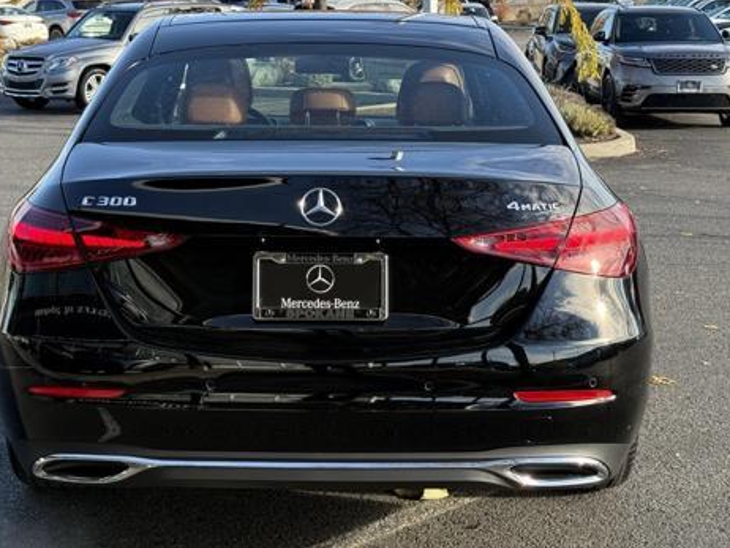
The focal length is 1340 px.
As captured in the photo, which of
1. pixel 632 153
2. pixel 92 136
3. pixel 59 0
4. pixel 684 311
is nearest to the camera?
pixel 92 136

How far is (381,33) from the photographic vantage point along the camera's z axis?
5.11m

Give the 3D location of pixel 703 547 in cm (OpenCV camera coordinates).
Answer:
(110, 89, 440)

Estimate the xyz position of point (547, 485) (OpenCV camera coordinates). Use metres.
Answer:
(0.53, 0.62, 3.92)

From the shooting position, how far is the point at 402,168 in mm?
3849

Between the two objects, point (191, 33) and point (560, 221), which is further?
point (191, 33)

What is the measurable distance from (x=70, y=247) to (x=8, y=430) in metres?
0.61

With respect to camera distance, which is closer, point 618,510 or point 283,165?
point 283,165

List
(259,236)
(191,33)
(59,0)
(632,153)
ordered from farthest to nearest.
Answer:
(59,0)
(632,153)
(191,33)
(259,236)

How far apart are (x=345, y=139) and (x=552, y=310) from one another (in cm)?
94

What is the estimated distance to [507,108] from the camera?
4.71 metres

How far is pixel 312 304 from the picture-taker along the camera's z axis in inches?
147

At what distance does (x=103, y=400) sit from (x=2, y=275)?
59cm

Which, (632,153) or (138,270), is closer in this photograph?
(138,270)

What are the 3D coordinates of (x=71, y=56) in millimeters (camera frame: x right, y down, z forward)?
(-4425, -3294, 20168)

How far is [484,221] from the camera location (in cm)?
375

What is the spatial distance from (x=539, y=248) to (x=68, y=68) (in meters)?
17.3

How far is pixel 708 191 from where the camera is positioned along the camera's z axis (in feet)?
42.0

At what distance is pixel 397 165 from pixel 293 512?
4.75 feet

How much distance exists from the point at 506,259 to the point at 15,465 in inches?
65.1

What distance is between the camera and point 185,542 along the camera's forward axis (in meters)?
4.41

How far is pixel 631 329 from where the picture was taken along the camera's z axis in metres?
3.95

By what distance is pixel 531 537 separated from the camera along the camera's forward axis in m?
4.50
